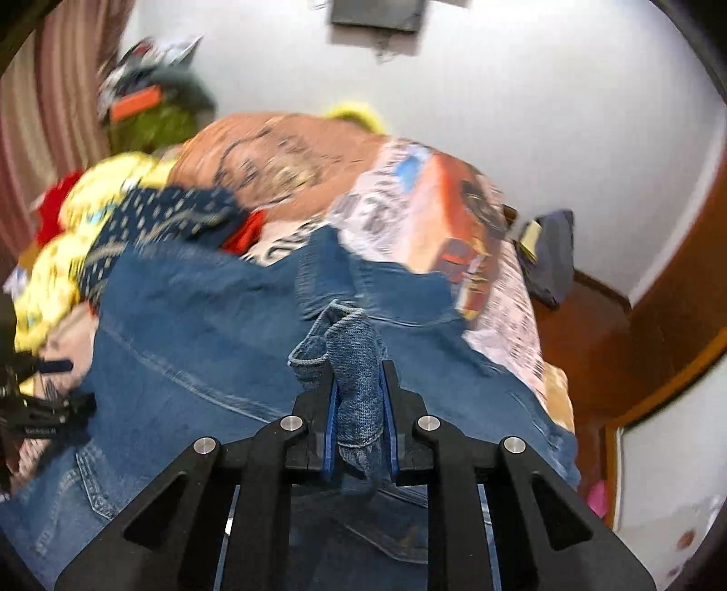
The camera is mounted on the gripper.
Prompt: Please tell me the depth of the blue denim cuff at pixel x=359, y=382 as seen from the camera. Roughly is fine.
Response: 97mm

Prompt: The point at x=247, y=415 vs the point at x=272, y=98, which is nearer the lens?
Response: the point at x=247, y=415

Prompt: From where this photo was taken, how far away is the point at x=528, y=418? Roughly is fine.
Response: 232mm

Prompt: The blue denim cuff at pixel x=359, y=382 to the point at x=540, y=251, how far? Roughly is fine.
Response: 1407mm

Prompt: How far does the camera sit from the point at x=284, y=154? Roughly is fine.
Response: 532mm

